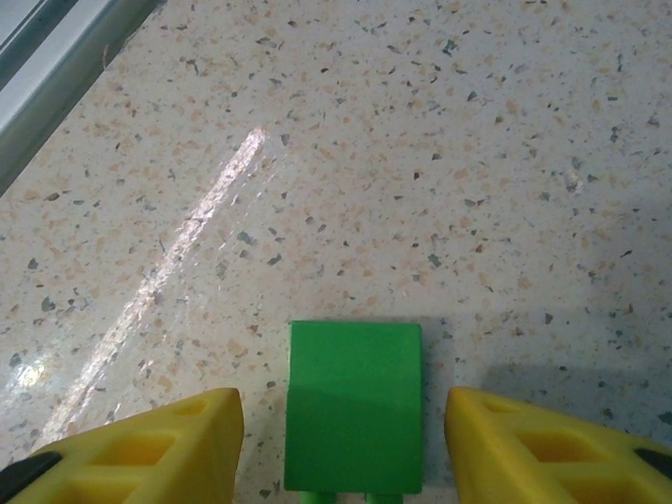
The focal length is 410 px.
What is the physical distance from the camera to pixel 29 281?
0.12 m

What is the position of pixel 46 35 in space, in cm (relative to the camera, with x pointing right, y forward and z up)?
(-9.3, 13.0, 7.1)

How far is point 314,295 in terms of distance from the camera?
0.11 metres

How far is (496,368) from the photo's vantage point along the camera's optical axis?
0.11 metres

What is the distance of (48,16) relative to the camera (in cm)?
13.1

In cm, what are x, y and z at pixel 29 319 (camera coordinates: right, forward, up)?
(-8.5, 11.3, -1.8)

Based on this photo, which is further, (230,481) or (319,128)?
(319,128)

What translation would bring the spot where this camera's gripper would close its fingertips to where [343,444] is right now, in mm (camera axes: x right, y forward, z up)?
(0, 1, -9)

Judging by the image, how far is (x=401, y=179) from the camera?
0.12 m

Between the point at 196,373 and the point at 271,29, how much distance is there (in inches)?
4.18

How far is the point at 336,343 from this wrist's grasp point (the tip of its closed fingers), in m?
0.01

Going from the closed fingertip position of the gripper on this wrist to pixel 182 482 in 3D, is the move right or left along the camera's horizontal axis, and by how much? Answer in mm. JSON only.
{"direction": "left", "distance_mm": 25}

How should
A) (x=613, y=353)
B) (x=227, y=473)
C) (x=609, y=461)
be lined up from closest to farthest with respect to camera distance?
(x=609, y=461), (x=227, y=473), (x=613, y=353)

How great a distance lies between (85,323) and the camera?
113 millimetres

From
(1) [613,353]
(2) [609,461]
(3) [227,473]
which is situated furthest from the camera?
(1) [613,353]

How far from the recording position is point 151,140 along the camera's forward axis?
12.2 cm

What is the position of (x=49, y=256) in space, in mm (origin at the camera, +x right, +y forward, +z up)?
(-82, 116, 0)

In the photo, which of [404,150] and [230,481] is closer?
[230,481]

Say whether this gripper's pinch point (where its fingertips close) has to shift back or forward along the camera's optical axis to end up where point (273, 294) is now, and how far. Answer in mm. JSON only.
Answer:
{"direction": "forward", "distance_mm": 21}

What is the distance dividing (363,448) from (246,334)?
4.3 cm

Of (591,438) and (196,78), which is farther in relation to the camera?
(196,78)

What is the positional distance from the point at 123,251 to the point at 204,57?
0.07m

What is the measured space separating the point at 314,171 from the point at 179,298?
0.173 feet

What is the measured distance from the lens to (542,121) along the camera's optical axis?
0.406ft

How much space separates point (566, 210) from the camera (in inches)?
4.68

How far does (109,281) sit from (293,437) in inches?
2.65
